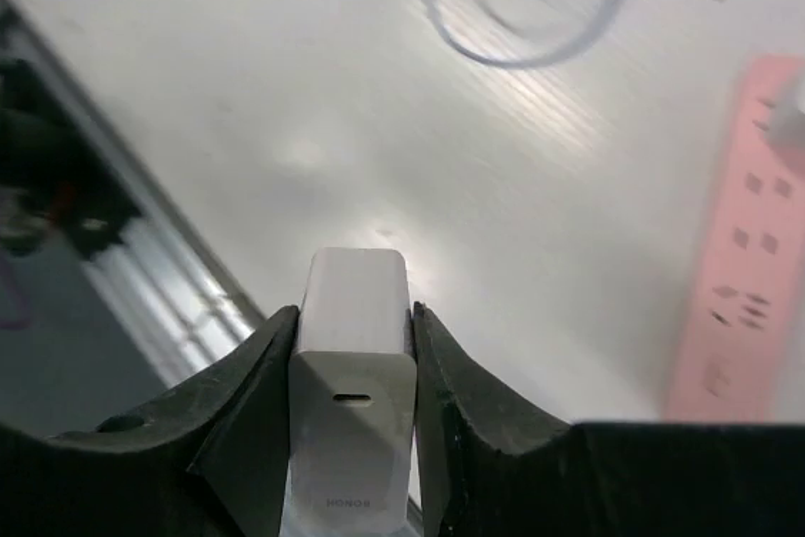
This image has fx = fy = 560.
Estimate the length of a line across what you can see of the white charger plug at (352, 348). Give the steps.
Actual size ≈ 7.4 cm
Edge pixels: (352, 249), (352, 530)
Size in pixels = 530 − 249 = 281 px
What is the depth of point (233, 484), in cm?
8.3
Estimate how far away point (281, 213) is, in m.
0.412
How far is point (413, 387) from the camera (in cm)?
12.4
